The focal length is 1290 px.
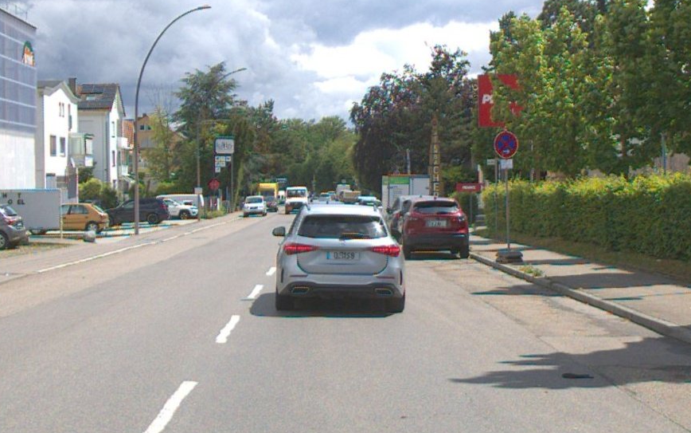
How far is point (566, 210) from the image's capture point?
36.8m

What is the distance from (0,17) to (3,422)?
228 ft

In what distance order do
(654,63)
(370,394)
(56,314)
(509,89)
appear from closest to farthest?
(370,394)
(56,314)
(654,63)
(509,89)

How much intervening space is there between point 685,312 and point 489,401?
6.98 metres

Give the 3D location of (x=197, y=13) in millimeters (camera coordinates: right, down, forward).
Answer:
(-6771, -8863, 58732)

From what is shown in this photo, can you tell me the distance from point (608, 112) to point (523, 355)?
17.8 meters

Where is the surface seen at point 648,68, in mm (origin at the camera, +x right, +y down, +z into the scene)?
(5438, -2541, 23008)

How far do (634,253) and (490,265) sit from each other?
3.71m

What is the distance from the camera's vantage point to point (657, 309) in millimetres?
16903

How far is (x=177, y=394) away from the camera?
10418 millimetres

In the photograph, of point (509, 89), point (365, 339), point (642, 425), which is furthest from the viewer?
point (509, 89)

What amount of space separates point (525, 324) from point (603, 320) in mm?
1098

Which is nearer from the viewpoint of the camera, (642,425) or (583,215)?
(642,425)

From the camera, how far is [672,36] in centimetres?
2316

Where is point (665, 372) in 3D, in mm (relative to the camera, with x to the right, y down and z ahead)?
(2935, 1363, 11757)

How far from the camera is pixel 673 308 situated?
1698 cm

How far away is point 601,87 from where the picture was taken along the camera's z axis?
102 feet

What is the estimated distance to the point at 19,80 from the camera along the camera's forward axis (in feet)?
261

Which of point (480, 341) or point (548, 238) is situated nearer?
point (480, 341)

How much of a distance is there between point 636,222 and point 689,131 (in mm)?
5219

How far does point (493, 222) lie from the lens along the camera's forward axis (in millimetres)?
52214

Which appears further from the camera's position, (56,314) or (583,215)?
(583,215)

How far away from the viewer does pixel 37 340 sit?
1494 centimetres
